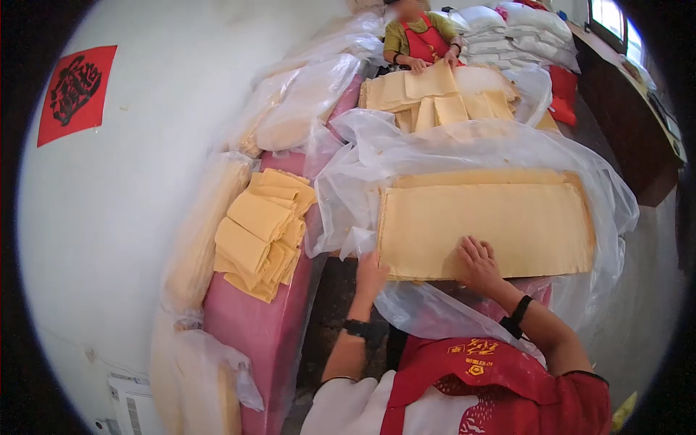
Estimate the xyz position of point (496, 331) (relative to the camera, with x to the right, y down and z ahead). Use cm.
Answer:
(30.3, 23.8, 36.2)

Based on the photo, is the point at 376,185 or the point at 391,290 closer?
the point at 391,290

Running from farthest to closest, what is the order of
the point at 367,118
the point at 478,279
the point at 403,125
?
the point at 403,125, the point at 367,118, the point at 478,279

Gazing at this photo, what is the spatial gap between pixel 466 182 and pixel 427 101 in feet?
1.416

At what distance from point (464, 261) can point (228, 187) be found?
3.030 feet

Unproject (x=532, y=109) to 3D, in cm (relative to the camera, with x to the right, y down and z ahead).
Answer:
(83.1, -52.2, 69.2)

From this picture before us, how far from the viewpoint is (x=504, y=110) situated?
2.292 ft

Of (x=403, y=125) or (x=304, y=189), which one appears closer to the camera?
(x=304, y=189)

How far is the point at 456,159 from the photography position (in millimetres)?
648

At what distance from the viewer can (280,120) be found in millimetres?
922

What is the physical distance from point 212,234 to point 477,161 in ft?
3.345

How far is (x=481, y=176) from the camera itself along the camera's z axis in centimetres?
59.9

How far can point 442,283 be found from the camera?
61.5 cm

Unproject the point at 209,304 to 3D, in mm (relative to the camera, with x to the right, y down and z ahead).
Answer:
(-601, 343, 722)

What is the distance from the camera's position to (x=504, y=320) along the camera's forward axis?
43.8 cm

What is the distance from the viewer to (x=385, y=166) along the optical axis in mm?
741

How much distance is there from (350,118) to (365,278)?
0.466 m

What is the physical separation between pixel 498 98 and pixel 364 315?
1007mm

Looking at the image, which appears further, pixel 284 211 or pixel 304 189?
pixel 304 189

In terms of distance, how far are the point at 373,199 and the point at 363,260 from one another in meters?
0.250

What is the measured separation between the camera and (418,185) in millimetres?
680

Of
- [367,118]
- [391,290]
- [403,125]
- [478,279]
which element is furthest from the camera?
[403,125]

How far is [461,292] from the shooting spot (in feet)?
1.824
